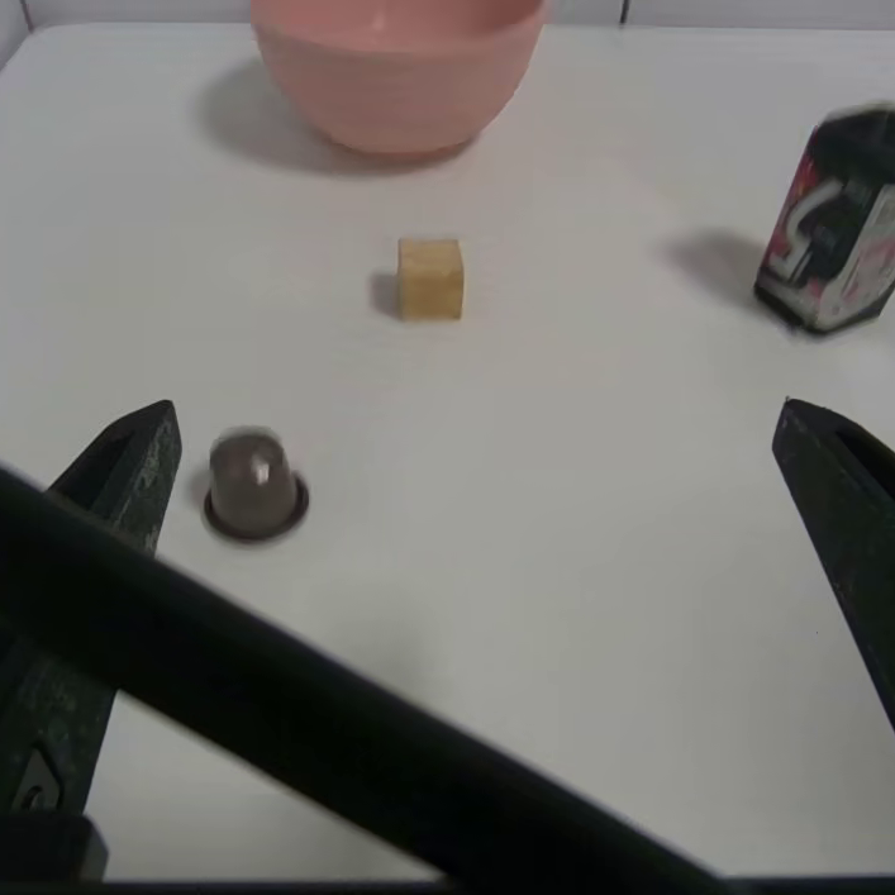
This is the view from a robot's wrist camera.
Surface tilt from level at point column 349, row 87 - 74 deg
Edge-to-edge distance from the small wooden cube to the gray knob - 9.5 cm
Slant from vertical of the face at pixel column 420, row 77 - 17 deg
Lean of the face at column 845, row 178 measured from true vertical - 2 deg
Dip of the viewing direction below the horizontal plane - 49 deg
